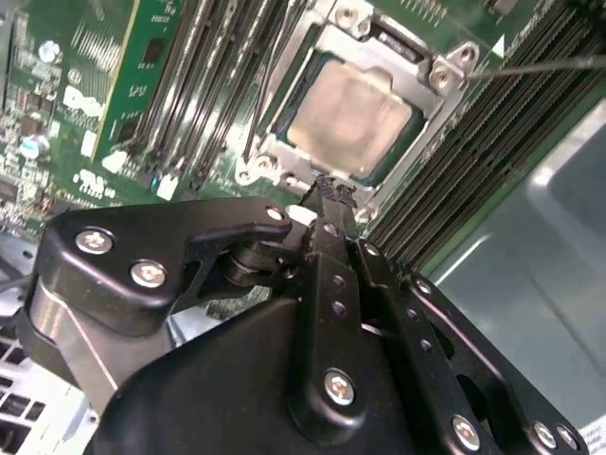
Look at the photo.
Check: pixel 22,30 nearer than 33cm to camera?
Yes.
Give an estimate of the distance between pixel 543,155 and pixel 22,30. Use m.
Around 0.230m.
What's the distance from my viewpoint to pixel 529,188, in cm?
Around 17.9cm.
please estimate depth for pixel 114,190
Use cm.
Around 18.7cm.
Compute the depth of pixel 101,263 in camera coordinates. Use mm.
Around 66mm.
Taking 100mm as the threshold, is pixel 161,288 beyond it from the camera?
No.
